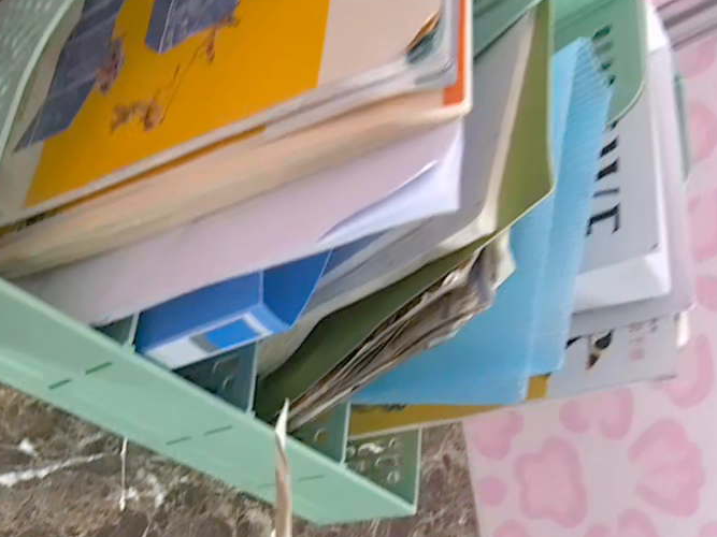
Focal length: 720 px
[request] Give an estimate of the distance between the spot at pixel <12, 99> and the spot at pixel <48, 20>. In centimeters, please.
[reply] Roughly 4 centimeters.
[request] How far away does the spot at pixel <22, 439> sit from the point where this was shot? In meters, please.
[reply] That's 0.36 meters.
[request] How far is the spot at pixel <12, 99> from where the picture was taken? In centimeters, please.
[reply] Its depth is about 32 centimeters.
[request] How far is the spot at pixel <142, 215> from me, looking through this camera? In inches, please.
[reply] It's 13 inches away.
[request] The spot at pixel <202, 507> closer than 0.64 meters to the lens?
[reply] yes
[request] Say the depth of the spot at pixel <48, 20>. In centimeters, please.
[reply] Roughly 34 centimeters from the viewpoint.
